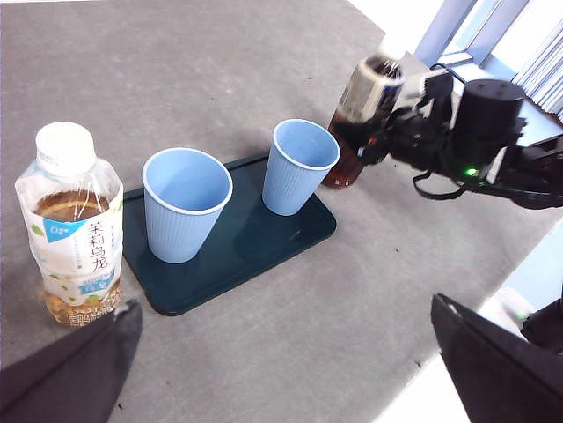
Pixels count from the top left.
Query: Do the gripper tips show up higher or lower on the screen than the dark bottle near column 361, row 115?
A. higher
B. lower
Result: B
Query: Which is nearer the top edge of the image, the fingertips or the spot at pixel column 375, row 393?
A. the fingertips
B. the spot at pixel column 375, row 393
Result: A
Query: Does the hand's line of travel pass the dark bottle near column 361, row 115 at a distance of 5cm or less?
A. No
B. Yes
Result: A
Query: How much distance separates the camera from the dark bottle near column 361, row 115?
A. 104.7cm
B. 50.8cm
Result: B
